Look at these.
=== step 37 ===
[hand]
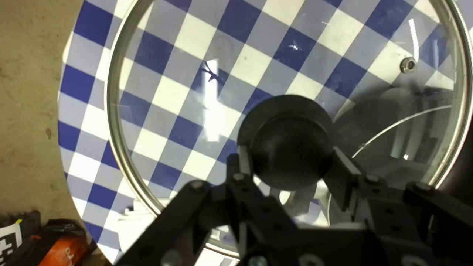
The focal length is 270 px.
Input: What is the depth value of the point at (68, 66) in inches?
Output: Looks like 14.4 inches.
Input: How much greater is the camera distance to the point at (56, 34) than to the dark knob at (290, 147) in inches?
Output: Depth difference is 36.6 inches.
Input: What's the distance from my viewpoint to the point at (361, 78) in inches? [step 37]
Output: Its depth is about 14.3 inches.
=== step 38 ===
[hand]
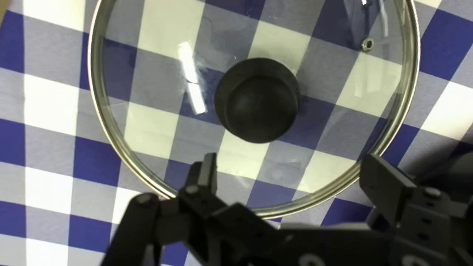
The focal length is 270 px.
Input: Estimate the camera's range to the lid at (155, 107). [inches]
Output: The depth is 8.7 inches.
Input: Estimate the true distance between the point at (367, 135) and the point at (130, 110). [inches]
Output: They're about 7.9 inches apart.
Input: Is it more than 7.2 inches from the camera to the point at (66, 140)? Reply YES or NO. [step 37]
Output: YES
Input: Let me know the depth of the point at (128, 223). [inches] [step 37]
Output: It's roughly 18.0 inches from the lens.
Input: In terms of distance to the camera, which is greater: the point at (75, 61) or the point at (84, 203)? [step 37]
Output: The point at (84, 203) is farther.
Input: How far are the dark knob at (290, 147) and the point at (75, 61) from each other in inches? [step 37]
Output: The distance is about 13.4 inches.
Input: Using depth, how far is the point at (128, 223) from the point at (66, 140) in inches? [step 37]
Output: Around 6.5 inches, point to point.
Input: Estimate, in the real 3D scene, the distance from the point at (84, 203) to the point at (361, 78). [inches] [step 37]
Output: Close to 19.0 inches.
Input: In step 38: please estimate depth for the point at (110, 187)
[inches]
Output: Around 9.9 inches.
